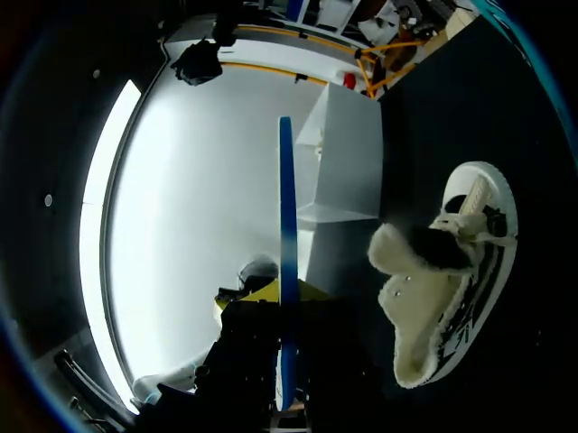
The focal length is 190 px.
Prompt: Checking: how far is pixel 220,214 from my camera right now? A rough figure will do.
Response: 1.5m

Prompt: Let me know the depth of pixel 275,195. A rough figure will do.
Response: 1.6m

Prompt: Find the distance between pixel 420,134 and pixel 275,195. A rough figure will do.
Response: 1.4m

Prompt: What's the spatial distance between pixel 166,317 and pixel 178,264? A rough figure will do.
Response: 0.6m

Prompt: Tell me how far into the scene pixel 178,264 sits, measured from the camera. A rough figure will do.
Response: 1.4m

